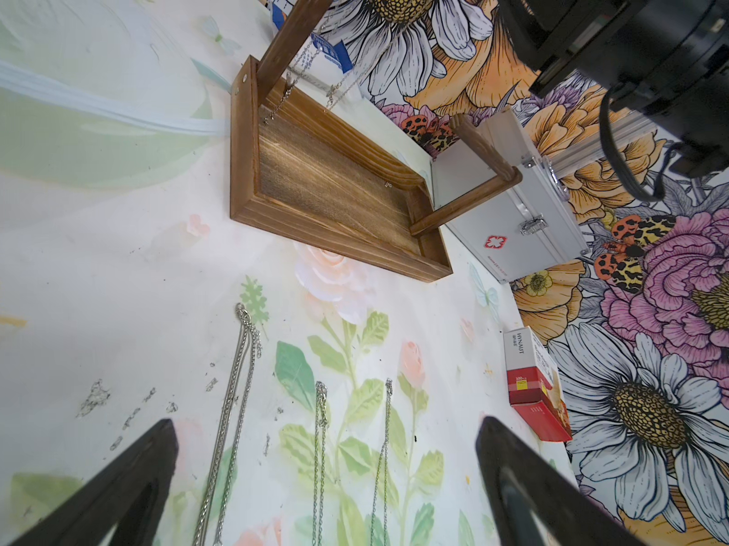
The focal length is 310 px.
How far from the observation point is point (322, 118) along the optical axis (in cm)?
33.8

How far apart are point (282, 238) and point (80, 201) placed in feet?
0.469

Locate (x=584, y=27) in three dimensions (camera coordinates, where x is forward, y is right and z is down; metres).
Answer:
(0.201, 0.133, -0.141)

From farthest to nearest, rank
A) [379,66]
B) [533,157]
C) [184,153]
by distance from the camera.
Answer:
[379,66] > [533,157] > [184,153]

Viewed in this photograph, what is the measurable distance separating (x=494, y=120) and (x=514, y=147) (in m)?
0.094

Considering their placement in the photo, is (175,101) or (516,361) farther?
(516,361)

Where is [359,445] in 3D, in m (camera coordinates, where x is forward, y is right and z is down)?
(0.255, -0.006, 0.132)

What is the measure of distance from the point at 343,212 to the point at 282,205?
0.126 metres

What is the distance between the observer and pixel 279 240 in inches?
10.47

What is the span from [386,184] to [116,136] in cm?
33.7

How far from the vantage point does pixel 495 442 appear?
96 millimetres

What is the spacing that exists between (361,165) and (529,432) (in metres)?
0.471

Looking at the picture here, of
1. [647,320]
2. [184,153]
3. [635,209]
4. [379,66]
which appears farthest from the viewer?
[635,209]

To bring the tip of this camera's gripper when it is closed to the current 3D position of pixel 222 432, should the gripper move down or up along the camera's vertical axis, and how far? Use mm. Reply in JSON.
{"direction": "down", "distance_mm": 42}

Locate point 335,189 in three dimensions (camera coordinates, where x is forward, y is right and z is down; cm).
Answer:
(35.7, -3.6, -9.3)

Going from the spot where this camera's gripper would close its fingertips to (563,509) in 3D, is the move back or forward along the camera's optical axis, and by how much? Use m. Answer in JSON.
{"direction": "back", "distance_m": 0.023}

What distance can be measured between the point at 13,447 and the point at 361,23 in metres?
0.573

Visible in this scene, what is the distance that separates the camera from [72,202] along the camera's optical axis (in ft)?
0.514

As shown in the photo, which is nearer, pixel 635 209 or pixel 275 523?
pixel 275 523

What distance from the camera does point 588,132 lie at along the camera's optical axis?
0.750m

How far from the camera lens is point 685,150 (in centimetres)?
24.4

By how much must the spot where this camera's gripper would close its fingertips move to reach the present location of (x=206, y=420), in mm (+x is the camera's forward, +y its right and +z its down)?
(78, -83, 34)

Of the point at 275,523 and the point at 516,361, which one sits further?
the point at 516,361

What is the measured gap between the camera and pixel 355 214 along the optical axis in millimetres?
369

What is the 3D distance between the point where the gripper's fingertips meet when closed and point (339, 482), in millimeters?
164

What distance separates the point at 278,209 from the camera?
0.774 ft

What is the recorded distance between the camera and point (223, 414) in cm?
18.2
